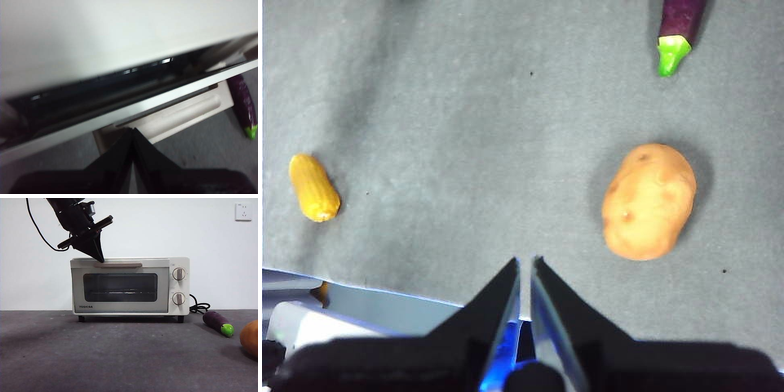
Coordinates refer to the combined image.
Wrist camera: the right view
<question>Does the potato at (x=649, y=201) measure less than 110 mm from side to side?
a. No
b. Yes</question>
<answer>b</answer>
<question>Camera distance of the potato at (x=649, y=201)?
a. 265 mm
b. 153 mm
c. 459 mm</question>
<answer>a</answer>
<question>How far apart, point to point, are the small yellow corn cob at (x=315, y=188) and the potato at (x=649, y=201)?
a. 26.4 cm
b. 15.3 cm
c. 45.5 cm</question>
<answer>c</answer>
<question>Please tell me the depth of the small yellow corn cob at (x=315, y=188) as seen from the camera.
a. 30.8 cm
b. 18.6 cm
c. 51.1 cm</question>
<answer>c</answer>
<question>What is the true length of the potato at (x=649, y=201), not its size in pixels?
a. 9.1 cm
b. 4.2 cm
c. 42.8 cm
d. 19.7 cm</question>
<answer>a</answer>
